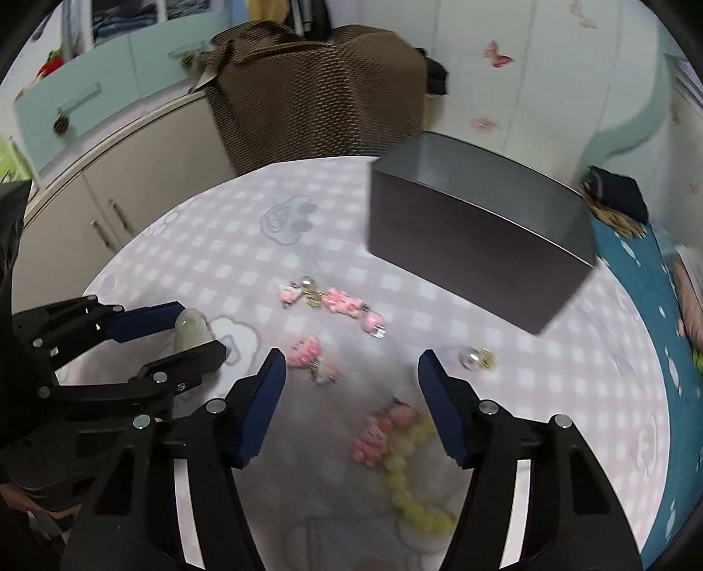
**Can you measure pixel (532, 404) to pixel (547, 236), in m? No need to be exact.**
about 0.14 metres

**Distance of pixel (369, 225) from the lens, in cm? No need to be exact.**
about 18 centimetres

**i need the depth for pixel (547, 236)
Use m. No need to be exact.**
about 0.18 metres

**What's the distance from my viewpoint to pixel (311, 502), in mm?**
about 97 millimetres

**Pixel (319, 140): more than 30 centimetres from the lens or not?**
yes

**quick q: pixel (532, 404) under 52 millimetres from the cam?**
no

